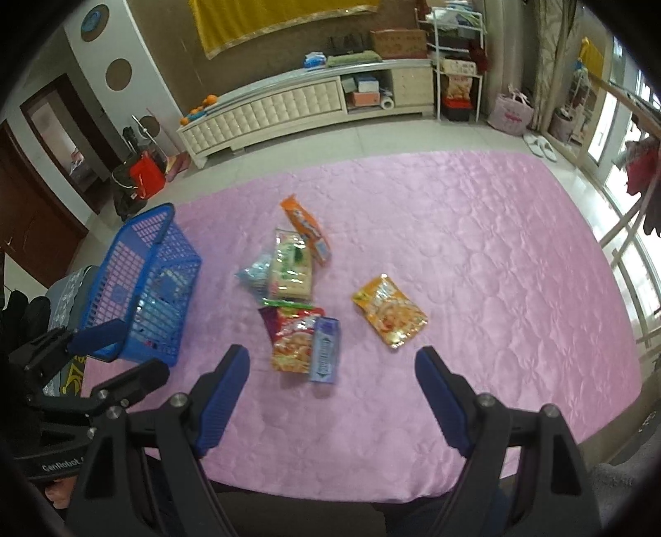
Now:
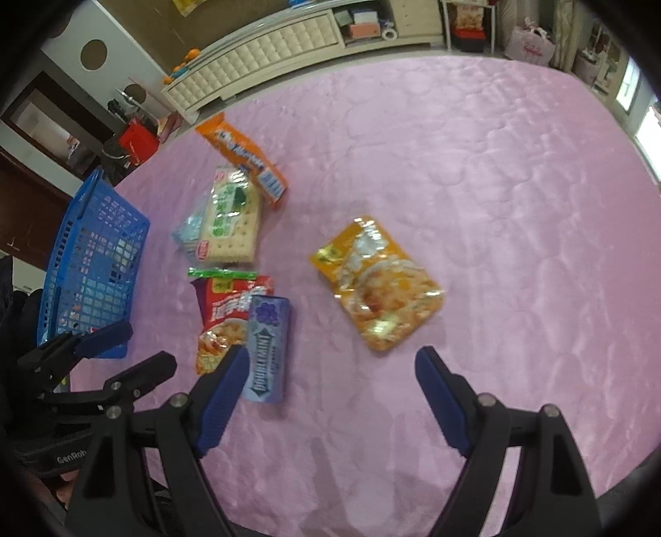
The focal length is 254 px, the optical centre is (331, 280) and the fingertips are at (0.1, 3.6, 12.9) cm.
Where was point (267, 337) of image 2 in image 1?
[327, 341]
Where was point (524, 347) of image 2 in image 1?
[476, 345]
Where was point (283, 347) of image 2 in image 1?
[335, 349]
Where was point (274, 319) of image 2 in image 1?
[331, 331]
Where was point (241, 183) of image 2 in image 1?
[299, 245]
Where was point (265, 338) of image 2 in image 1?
[326, 342]
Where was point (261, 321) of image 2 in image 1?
[324, 332]
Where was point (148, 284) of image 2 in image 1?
[206, 309]
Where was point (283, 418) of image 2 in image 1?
[333, 395]
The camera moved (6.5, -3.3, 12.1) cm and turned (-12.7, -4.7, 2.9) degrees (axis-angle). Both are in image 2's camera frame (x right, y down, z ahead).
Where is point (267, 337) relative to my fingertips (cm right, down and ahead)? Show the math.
Same point in image 1: (327, 341)
Lens distortion: small
Without the rotation = (327, 341) rotated by (12.7, 4.7, -2.9) degrees = (349, 283)
Disparity in x = 349 - 267 = 82 px
Pixels from centre = 349 - 331 = 18 px
Depth = (focal length * move right - pixels from centre * move ahead) / disparity = (254 * 6.5 - 18 * 12.1) / 82 = (1651 - 217.8) / 82 = 1433.2 / 82 = 17.5 cm
Right of the camera: about -4.6 cm
Down from the camera: about 4.0 cm
From the fingertips = (right, down, depth) - fingertips = (-4.6, 4.0, 17.5) - (0.1, 3.6, 12.9) = (-4.7, 0.4, 4.6) cm
Would the fingertips close on that exact spot? no
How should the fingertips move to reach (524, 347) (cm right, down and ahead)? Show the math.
Same point in image 1: (476, 345)
Lens distortion: large, but it has little effect on this depth
Without the rotation = (476, 345) rotated by (12.7, 4.7, -2.9) degrees = (502, 281)
Disparity in y = 281 - 347 = -66 px
Pixels from centre = 281 - 280 = 1 px
Depth = (focal length * move down - pixels from centre * move ahead) / disparity = (254 * (-3.3) - 1 * 12.1) / (-66) = (-838.2 - 12.1) / (-66) = -850.3 / (-66) = 12.9 cm
Right of the camera: about 13.0 cm
Down from the camera: about 4.5 cm
From the fingertips = (right, down, depth) - fingertips = (13.0, 4.5, 12.9) - (0.1, 3.6, 12.9) = (12.9, 0.9, 0.0) cm
Would the fingertips close on that exact spot? no
